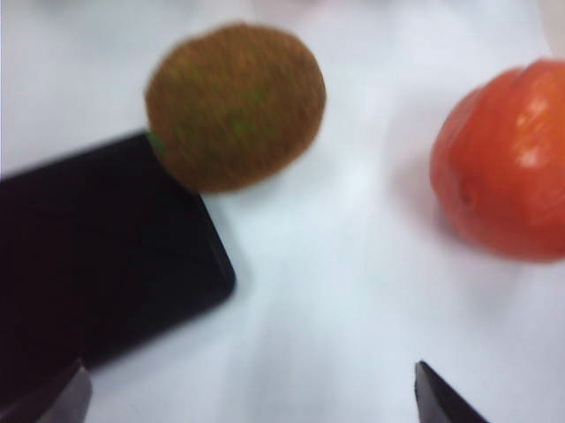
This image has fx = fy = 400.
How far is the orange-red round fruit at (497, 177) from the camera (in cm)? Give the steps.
Real size ≈ 6.4 cm
Edges: (497, 77), (497, 252)
Apparent size = 252 − 77 = 175 px
Distance from the camera = focal length × real size / apparent size = 400 × 6.4 / 175 = 14.6 cm
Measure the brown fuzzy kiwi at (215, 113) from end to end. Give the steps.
Real size ≈ 6.6 cm
Edges: (150, 140), (319, 72)
Apparent size = √((319 − 150)² + (140 − 72)²) = 182 px
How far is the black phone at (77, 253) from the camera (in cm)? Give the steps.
Real size ≈ 8.0 cm
Edges: (38, 168), (122, 350)
Apparent size = √((122 − 38)² + (350 − 168)²) = 200 px
Distance from the camera = focal length × real size / apparent size = 400 × 8.0 / 200 = 16.0 cm
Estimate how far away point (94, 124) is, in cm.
18.1
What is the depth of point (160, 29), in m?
0.203
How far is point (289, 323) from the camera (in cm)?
16.4
